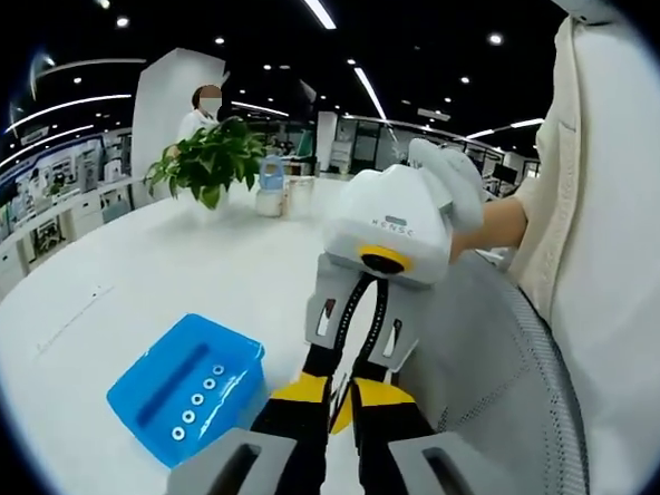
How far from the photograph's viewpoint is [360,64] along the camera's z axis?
2.92 meters

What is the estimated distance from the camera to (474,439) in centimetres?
13.7

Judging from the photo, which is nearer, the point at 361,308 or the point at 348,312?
the point at 348,312

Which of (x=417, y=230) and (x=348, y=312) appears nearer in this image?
(x=417, y=230)

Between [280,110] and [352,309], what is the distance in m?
5.47

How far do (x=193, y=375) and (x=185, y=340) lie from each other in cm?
4.5

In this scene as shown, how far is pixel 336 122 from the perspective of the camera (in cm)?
517.1

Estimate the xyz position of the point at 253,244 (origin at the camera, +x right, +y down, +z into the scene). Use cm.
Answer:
(-19.4, -0.9, 57.7)

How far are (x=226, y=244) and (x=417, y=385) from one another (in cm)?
52.6

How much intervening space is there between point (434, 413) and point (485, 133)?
6.08 m

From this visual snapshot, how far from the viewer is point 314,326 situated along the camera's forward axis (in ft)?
0.51

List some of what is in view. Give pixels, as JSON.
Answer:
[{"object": "container", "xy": [154, 379]}]

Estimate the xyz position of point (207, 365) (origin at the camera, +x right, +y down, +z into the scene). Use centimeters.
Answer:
(-15.7, 14.5, 24.2)

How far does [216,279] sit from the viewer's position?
425 millimetres

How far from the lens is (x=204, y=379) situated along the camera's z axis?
0.728 ft

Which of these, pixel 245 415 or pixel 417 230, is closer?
pixel 417 230

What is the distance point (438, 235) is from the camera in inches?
3.90

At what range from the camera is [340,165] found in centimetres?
552.5
